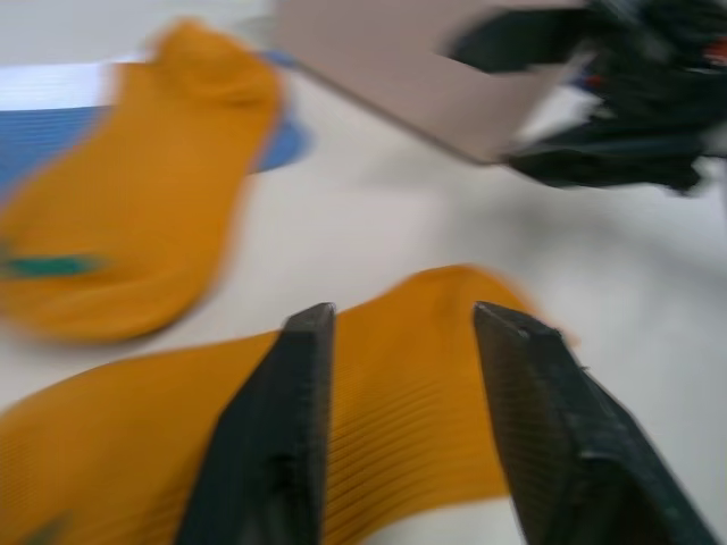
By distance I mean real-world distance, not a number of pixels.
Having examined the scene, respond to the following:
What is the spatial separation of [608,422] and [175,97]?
26.2cm

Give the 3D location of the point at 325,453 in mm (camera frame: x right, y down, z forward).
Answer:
(-6, 30, 75)

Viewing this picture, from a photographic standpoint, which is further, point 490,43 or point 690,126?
point 490,43

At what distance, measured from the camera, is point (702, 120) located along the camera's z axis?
0.16m

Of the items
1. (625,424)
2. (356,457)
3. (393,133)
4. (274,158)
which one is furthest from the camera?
(393,133)

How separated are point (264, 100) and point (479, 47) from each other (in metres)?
0.12

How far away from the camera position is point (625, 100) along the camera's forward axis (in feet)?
0.58

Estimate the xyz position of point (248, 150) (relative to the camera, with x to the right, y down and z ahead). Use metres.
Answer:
(-0.063, -0.067, 0.247)

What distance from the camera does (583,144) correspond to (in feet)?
0.51

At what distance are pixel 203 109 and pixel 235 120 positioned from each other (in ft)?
0.06

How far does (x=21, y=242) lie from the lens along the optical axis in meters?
0.16

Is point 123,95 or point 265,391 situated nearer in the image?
point 265,391

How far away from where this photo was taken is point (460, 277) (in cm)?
21.4

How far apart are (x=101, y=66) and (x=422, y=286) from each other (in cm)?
23.9

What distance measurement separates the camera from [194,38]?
256 millimetres

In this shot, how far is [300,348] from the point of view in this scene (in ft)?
0.24

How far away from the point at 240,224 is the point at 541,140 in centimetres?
13.7

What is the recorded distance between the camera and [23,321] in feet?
0.45

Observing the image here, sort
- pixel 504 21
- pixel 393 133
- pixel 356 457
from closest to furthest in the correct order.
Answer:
pixel 356 457
pixel 504 21
pixel 393 133

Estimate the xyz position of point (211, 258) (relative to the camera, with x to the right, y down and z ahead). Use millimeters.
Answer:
(-63, -6, 188)

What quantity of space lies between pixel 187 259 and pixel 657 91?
0.19m

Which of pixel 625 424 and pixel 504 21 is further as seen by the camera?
pixel 504 21

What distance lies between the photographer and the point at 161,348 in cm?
15.9
